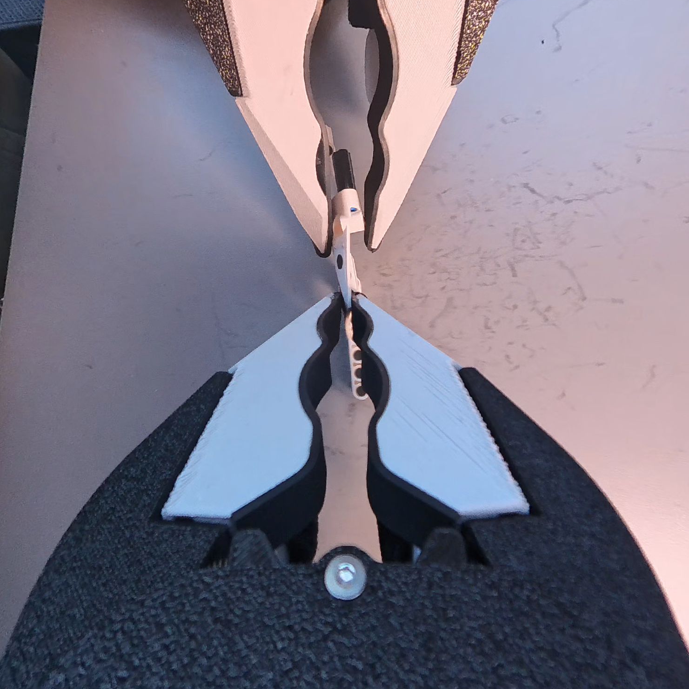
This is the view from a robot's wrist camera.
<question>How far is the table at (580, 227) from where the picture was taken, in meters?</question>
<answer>0.165 meters.</answer>
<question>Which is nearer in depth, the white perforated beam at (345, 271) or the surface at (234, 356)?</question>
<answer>The white perforated beam at (345, 271).</answer>
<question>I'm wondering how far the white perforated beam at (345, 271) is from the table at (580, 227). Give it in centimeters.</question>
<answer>10.9 centimeters.</answer>
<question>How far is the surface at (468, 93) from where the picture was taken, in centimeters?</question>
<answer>17.5 centimeters.</answer>
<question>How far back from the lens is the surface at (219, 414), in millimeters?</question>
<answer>83 millimeters.</answer>
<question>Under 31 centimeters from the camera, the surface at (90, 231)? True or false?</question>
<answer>True.</answer>
